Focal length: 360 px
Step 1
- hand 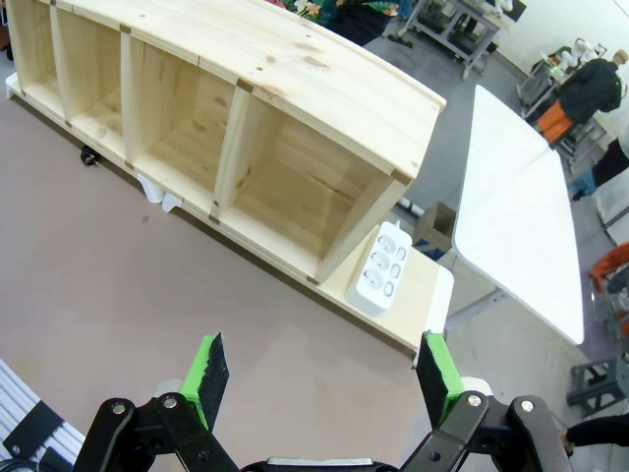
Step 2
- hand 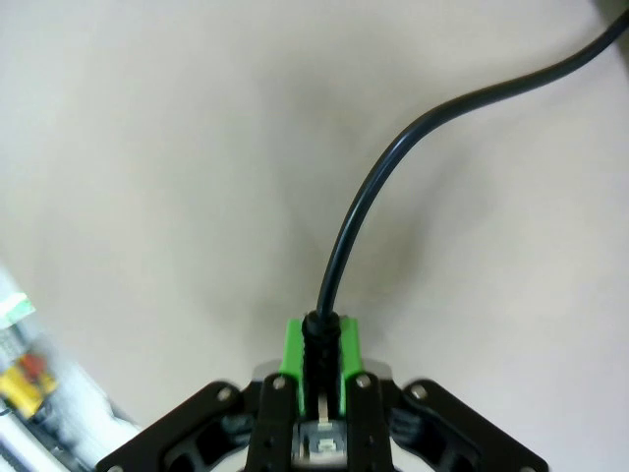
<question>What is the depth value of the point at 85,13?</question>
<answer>Approximately 132 mm</answer>
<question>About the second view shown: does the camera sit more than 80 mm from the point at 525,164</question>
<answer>Yes</answer>
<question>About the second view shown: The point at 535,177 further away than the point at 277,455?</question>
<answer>Yes</answer>
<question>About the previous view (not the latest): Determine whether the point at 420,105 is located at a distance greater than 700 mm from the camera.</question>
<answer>No</answer>
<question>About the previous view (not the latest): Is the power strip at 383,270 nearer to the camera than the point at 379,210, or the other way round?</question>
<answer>The point at 379,210</answer>
